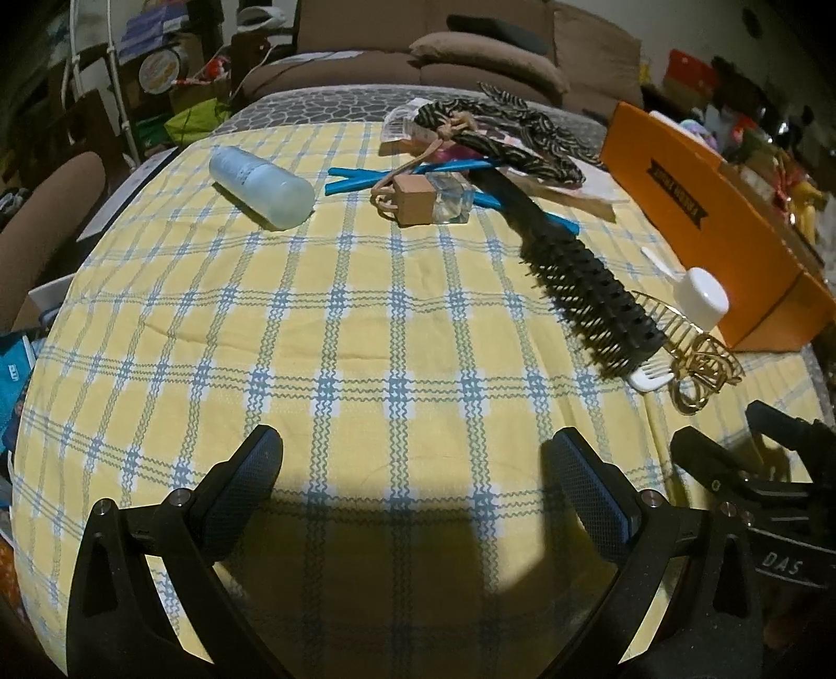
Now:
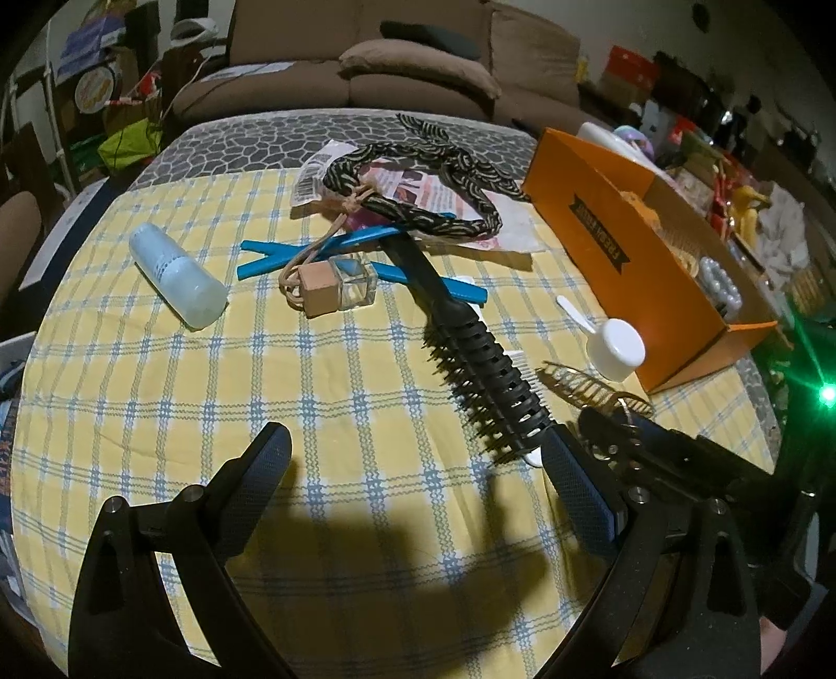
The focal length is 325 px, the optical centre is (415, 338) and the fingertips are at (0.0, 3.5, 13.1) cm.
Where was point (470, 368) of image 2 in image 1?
[576, 272]
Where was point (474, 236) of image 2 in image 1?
[561, 181]
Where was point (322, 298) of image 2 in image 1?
[419, 203]
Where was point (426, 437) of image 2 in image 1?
[529, 341]
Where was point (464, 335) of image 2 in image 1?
[565, 248]
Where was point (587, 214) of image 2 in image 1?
[664, 176]
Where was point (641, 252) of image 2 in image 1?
[719, 207]
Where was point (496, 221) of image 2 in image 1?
[580, 175]
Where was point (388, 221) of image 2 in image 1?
[480, 156]
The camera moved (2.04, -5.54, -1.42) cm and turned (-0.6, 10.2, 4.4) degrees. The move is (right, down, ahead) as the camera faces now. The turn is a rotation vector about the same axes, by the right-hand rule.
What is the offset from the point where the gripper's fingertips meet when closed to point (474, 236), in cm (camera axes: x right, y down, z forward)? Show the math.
Same point in image 1: (561, 181)
Lens distortion: too large to triangulate
Depth by eye ≈ 25.6 cm
Right of the camera ≈ 4.9 cm
Down from the camera ≈ -8.4 cm
From the fingertips = (right, down, depth) − fingertips = (4.9, -8.4, 25.6) − (0.0, 3.5, 13.1) = (4.9, -11.9, 12.5) cm
Between the fingers? no
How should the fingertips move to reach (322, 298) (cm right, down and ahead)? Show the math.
Same point in image 1: (419, 203)
Lens distortion: small
Corrected for the turn = (419, 203) rotated by (0.6, -10.2, -4.4) degrees = (350, 199)
Shift in y = 199 − 298 = -99 px
Pixels from centre = 199 − 338 = -139 px
Depth = (focal length × move down − pixels from centre × move ahead) ÷ shift = (325 × (-5.54) − (-139) × (-1.42)) ÷ (-99) = (-1800.5 − 197.38) ÷ (-99) = -1997.88 ÷ (-99) = 20.2 cm
Right of the camera ≈ -6.0 cm
Down from the camera ≈ -2.6 cm
From the fingertips = (right, down, depth) − fingertips = (-6.0, -2.6, 20.2) − (0.0, 3.5, 13.1) = (-6.0, -6.1, 7.1) cm
Between the fingers? no
